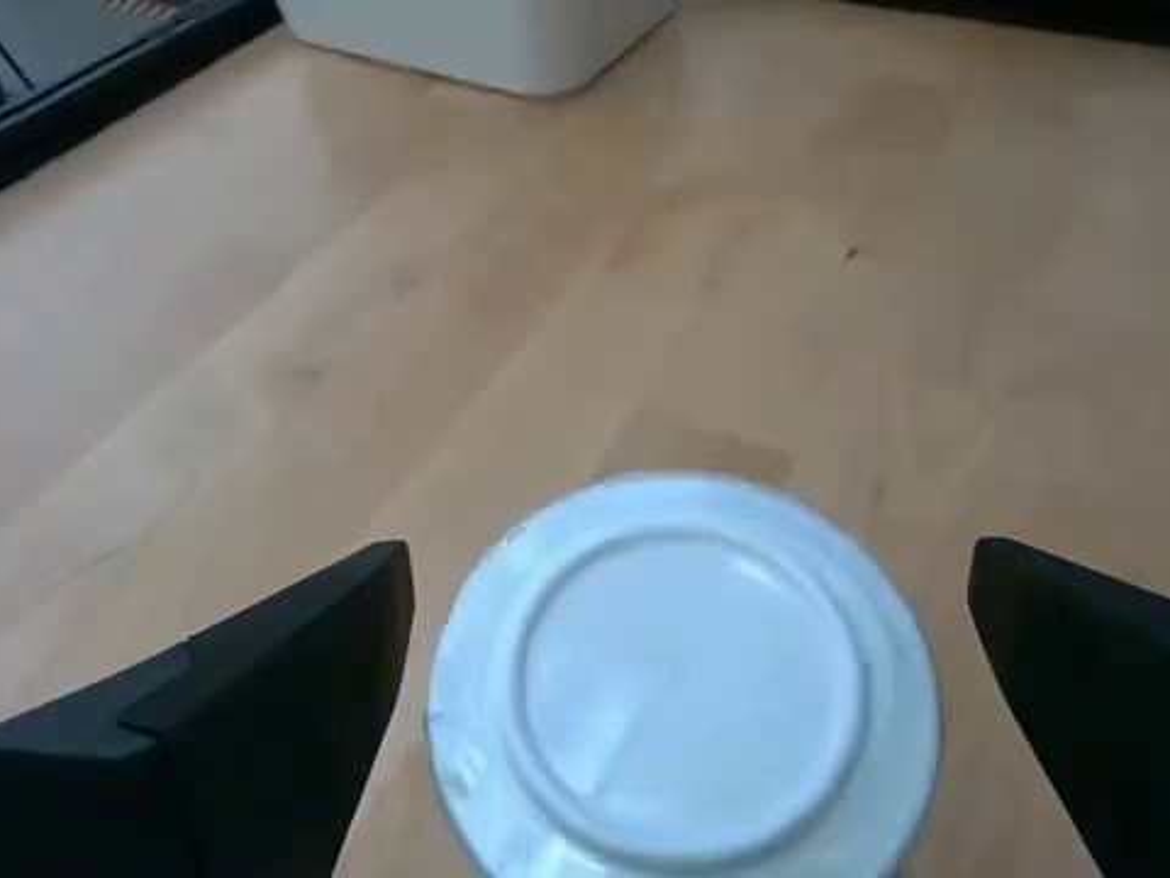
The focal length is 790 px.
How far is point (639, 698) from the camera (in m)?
0.065
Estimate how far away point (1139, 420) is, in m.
0.215
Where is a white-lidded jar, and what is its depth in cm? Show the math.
Location: (683, 715)
Endpoints: (432, 675), (932, 675)
Span in the image = 932 − 432 = 500 px
True span ≈ 4.3 cm
Distance = focal length × true span / span in the image = 790 × 4.3 / 500 = 6.8 cm
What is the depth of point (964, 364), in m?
0.232
